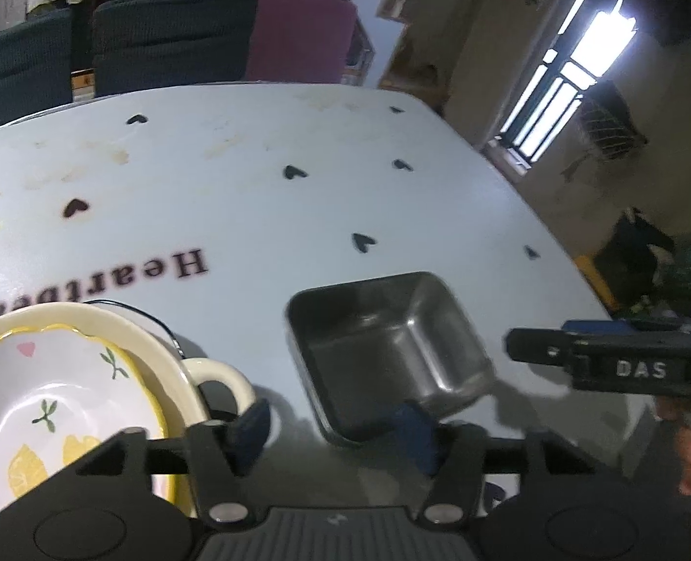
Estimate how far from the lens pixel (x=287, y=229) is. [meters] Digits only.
0.335
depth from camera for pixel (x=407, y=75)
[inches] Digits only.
101.0
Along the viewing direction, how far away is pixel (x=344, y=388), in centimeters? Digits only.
25.7
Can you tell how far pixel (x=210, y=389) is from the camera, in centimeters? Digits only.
22.5
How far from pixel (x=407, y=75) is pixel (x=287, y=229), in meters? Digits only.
2.803
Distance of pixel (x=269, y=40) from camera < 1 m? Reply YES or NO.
NO.
